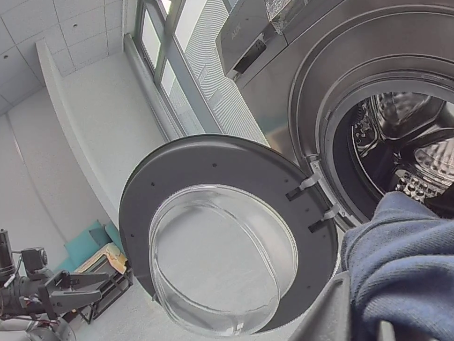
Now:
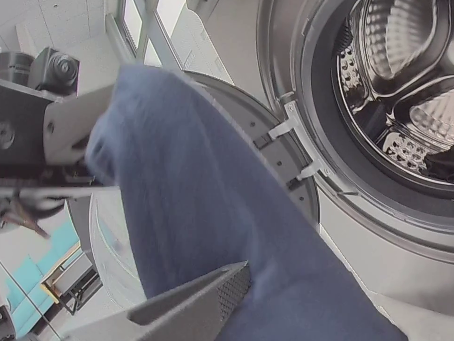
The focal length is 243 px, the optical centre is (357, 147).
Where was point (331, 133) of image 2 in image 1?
[347, 183]
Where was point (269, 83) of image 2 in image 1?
[297, 144]
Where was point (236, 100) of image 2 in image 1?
[273, 161]
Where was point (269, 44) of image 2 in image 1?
[298, 118]
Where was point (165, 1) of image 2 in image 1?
[183, 25]
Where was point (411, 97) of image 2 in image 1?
[415, 141]
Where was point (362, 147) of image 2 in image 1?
[372, 192]
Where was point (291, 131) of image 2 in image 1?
[316, 184]
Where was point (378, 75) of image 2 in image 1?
[387, 121]
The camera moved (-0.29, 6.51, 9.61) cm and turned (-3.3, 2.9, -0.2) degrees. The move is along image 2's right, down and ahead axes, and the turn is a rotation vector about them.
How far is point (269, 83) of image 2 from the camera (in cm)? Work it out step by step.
Same point in image 1: (297, 144)
Lens distortion: too large to triangulate
Estimated depth ≈ 34.2 cm
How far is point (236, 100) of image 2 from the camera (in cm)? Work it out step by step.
Same point in image 1: (273, 161)
Lens distortion: too large to triangulate
Estimated depth ≈ 30.7 cm
